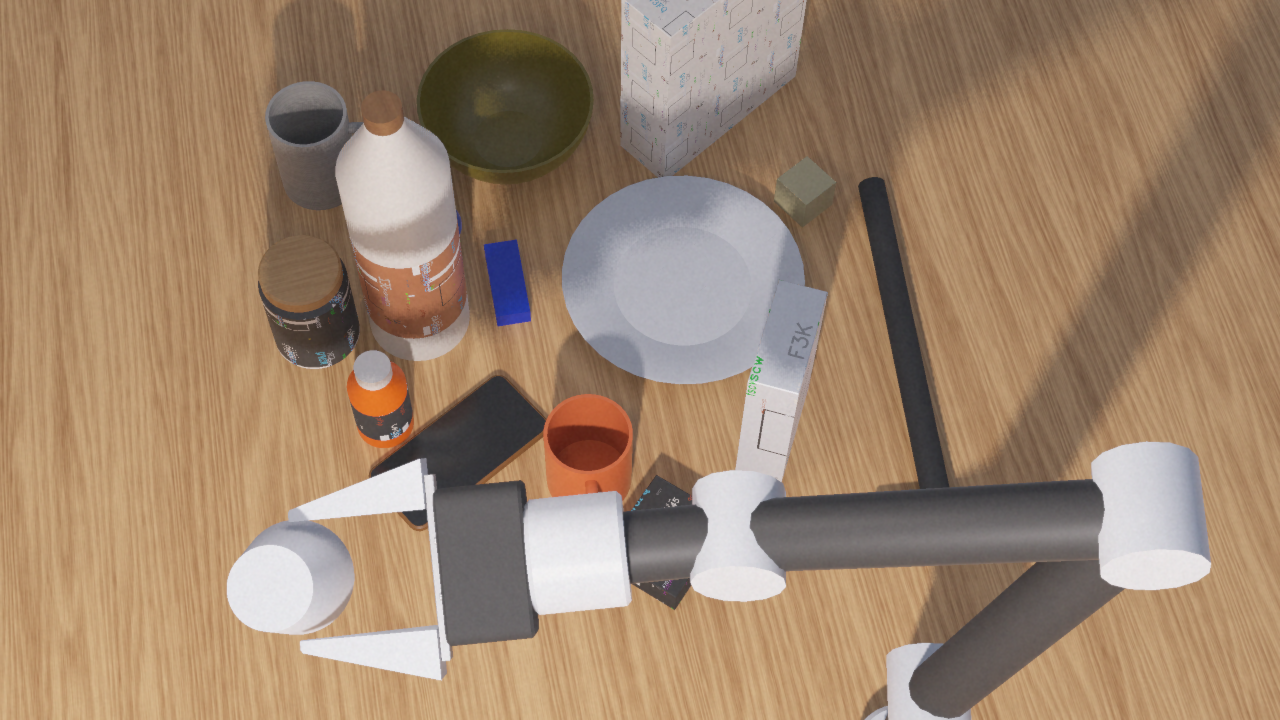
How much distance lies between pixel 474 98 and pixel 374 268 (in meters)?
0.305

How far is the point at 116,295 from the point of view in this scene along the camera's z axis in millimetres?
1631

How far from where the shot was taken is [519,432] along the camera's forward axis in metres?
1.563

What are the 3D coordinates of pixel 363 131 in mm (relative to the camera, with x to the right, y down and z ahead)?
(-206, -171, 1373)

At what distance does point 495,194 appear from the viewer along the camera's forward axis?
5.537 ft

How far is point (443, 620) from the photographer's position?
113.2 cm

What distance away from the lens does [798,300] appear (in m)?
1.444

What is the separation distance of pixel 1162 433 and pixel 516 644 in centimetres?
58.2

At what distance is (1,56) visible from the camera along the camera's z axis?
1755 mm

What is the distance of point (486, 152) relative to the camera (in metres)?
1.705

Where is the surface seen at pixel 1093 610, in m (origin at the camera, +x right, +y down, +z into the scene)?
(0.266, 0.147, 1.081)

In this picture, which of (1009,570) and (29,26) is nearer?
(1009,570)

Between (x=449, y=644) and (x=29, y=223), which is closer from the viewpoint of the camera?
(x=449, y=644)

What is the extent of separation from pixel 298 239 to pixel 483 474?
249mm

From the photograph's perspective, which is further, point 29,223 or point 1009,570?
point 29,223

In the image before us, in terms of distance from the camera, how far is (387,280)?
148.7 cm

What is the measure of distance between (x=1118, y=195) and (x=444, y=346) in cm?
63.5
